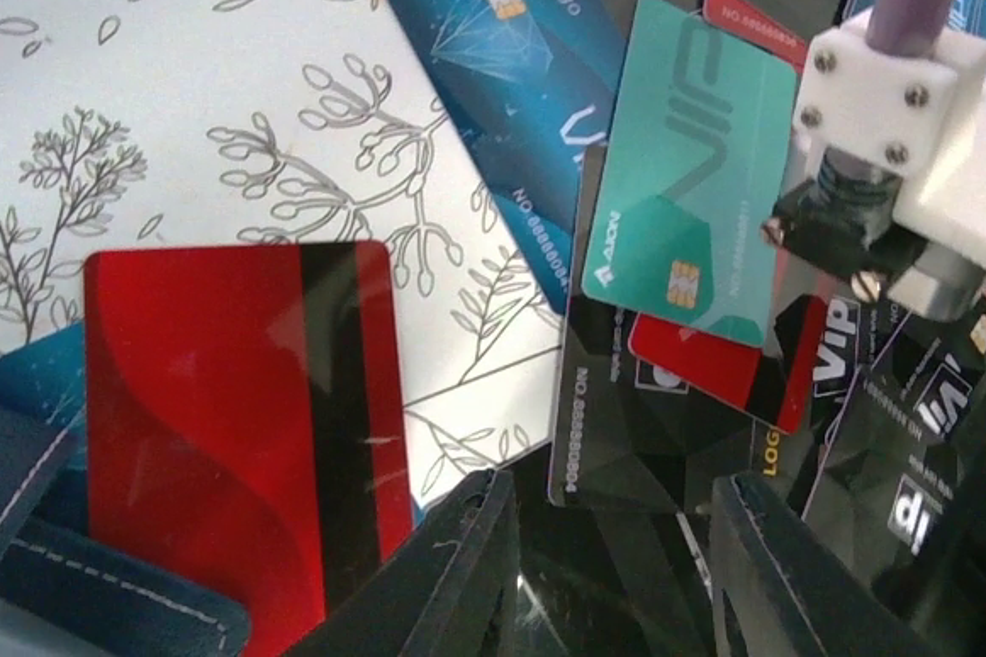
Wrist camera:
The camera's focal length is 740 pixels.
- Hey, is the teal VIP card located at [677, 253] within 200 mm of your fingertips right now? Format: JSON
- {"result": true}
